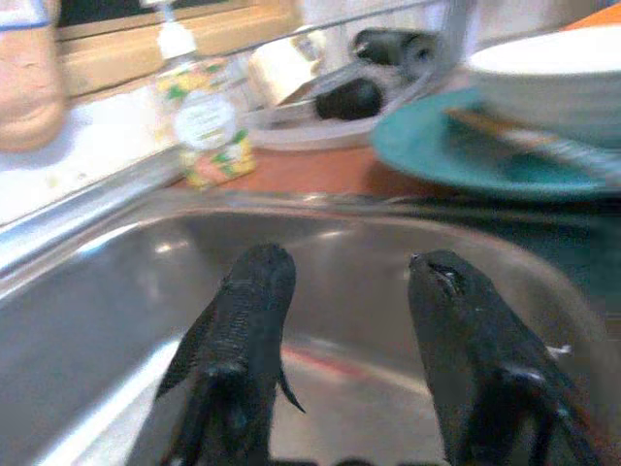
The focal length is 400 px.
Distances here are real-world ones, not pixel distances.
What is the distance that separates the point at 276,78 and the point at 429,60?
20.7 cm

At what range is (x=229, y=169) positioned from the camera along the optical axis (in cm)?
41.5

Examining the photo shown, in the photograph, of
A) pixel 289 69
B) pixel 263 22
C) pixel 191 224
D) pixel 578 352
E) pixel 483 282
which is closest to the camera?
pixel 483 282

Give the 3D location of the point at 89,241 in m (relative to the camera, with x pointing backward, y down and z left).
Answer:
(-0.345, 0.005, 0.199)

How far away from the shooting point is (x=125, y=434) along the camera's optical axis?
1.104 ft

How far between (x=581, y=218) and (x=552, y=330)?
0.071 meters

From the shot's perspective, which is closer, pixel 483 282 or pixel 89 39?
pixel 483 282

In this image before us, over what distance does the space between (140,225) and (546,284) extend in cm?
32.2

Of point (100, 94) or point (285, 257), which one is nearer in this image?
point (285, 257)

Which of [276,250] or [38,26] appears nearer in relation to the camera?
[276,250]

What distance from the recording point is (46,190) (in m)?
0.389

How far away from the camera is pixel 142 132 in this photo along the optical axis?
1.529 feet

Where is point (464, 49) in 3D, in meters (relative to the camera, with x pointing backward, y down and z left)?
(-0.596, -0.285, -0.229)

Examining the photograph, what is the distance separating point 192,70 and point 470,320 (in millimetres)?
375

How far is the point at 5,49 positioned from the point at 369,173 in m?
0.334

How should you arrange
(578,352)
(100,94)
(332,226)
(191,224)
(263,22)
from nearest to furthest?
(578,352), (332,226), (191,224), (100,94), (263,22)

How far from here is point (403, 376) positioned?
1.051 feet

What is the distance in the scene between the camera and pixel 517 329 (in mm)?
68

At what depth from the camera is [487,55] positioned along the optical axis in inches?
12.26

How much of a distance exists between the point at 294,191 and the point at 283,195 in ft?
0.043

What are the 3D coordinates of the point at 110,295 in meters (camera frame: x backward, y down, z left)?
(-0.350, 0.054, 0.183)

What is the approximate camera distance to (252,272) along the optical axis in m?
0.084

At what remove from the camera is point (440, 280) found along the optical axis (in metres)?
0.085
